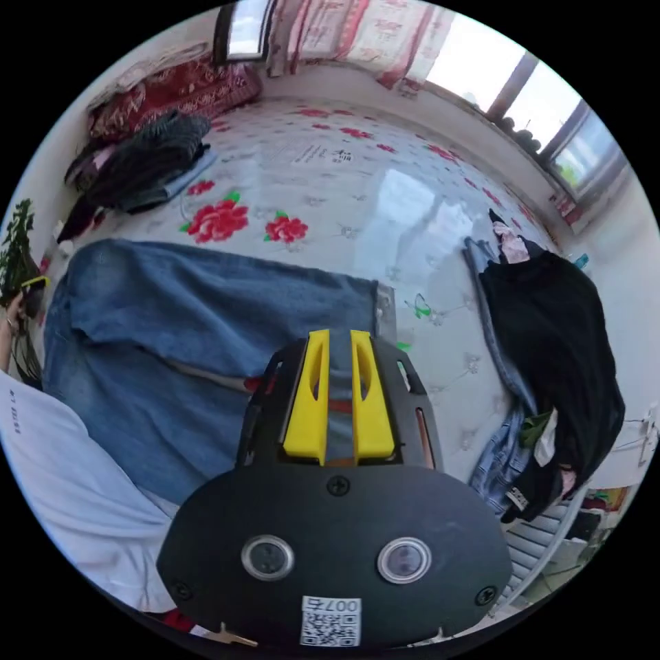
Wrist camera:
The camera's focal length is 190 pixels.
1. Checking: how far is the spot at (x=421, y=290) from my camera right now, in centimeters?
35.4 cm
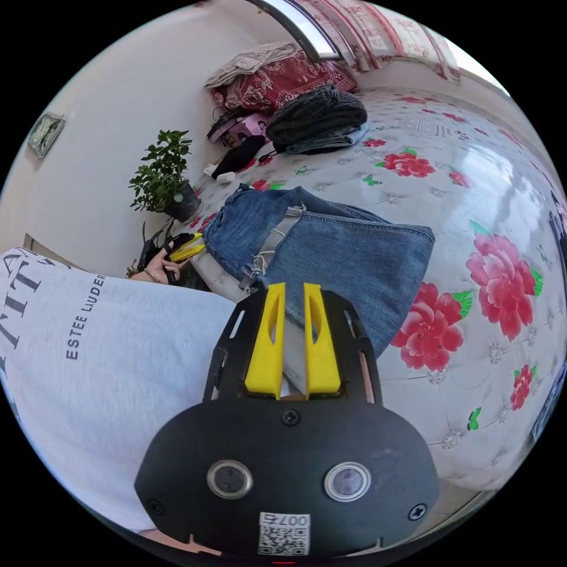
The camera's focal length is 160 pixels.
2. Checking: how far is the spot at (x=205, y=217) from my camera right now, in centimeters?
71.9 cm
